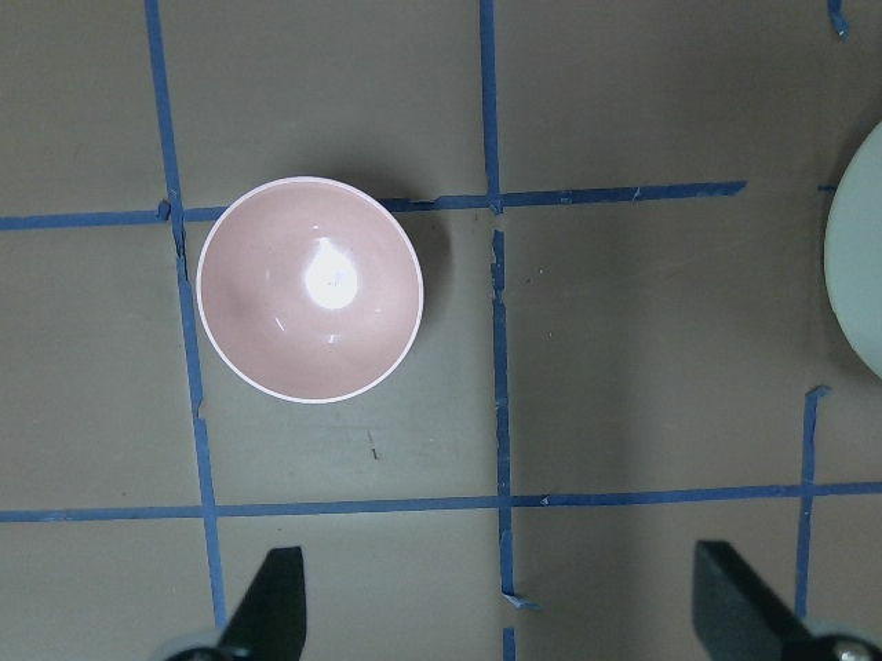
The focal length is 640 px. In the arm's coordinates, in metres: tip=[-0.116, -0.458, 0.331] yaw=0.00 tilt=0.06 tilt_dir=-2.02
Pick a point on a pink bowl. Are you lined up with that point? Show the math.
Pink bowl: pixel (310, 278)
Going straight down, the gripper lands at: (472, 337)
Error right in the picture ≈ -0.122 m
Error up in the picture ≈ 0.046 m
Picture right, in the arm's axes = (cos(yaw), sin(yaw)) = (cos(0.00), sin(0.00)) = (1.000, 0.000)
Picture up, in the arm's axes = (-sin(yaw), cos(yaw)) = (0.000, 1.000)
Move = error right × picture right + error up × picture up = -0.122 × (1.000, 0.000) + 0.046 × (0.000, 1.000) = (-0.122, 0.046) m
New position = tip + move = (-0.116, -0.458) + (-0.122, 0.046) = (-0.238, -0.412) m
Length of the move = √((-0.122)² + 0.046²) = 0.130 m
Lined up (within 0.02 m)? 0.130 ≥ 0.02, so no
